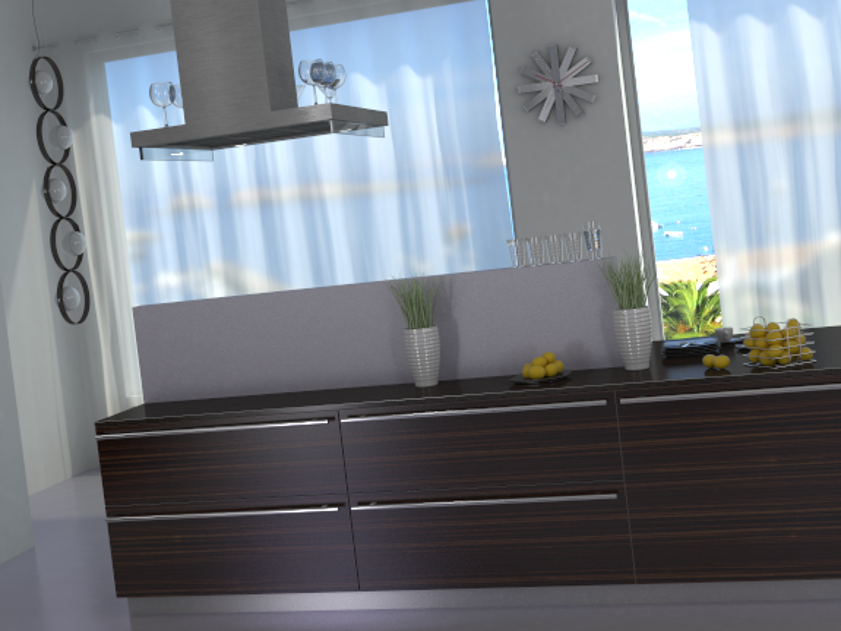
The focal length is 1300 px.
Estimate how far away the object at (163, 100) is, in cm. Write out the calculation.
Edge pixels: (149, 88), (168, 123)
Real span ≈ 18.9 cm
Span in pixels = √((168 - 149)² + (123 - 88)²) = 40 px
Depth = focal length · real span / span in pixels = 1300 · 18.9 / 40 = 614.2 cm
